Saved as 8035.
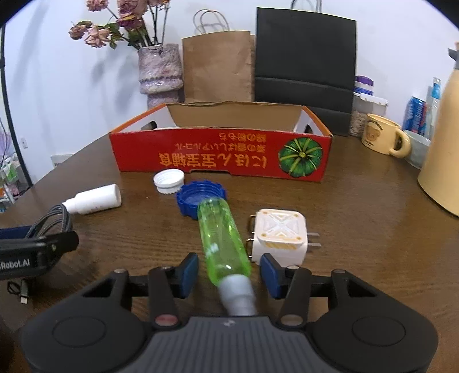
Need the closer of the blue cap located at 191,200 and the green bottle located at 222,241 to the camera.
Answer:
green bottle
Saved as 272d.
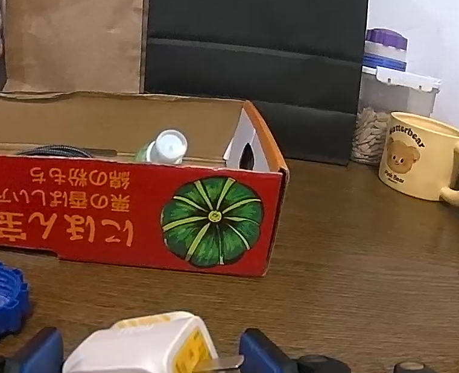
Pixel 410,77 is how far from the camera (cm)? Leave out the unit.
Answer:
49.8
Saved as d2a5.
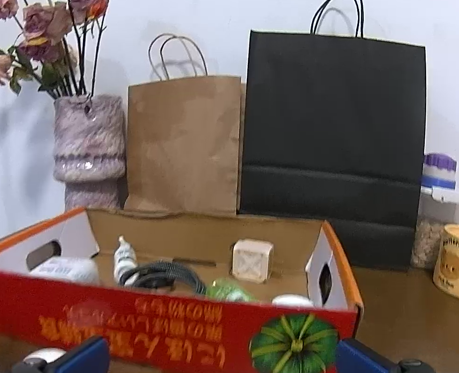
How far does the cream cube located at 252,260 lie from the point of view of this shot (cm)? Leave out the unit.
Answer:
38.8
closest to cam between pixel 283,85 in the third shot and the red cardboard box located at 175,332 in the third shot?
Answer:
red cardboard box located at 175,332 in the third shot
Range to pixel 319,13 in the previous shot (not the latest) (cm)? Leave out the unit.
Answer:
47.6
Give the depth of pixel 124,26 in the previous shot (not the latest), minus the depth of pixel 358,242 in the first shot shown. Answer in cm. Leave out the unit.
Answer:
33.9
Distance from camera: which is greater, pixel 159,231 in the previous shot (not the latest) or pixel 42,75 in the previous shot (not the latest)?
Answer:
pixel 42,75 in the previous shot (not the latest)
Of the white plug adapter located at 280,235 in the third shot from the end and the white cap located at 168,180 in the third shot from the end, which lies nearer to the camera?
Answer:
white plug adapter
